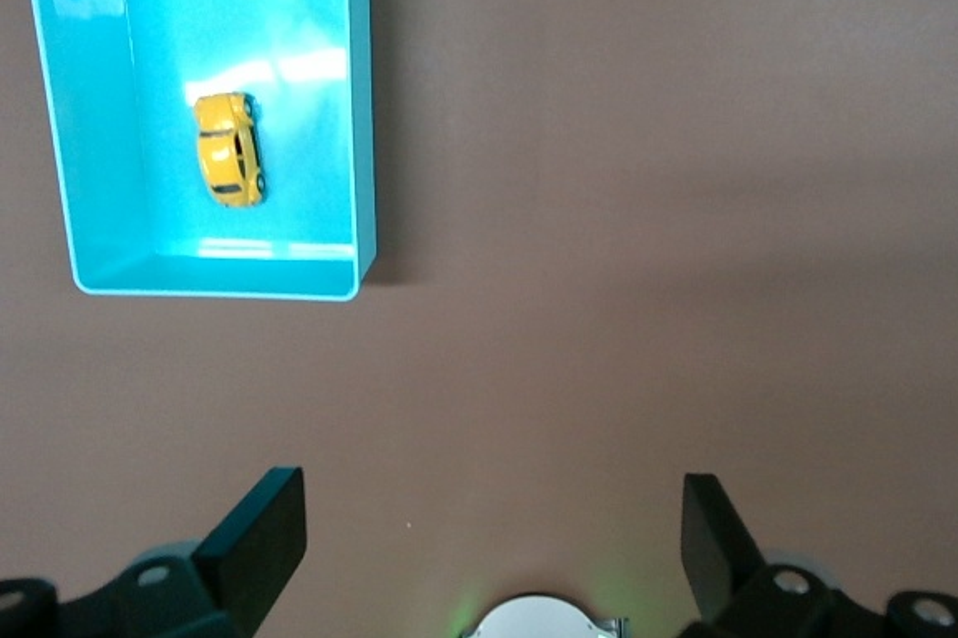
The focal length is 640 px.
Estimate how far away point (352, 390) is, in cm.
66.8
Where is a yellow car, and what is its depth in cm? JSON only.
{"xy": [229, 164], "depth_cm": 57.6}
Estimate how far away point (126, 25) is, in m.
0.586
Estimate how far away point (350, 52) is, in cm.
51.1
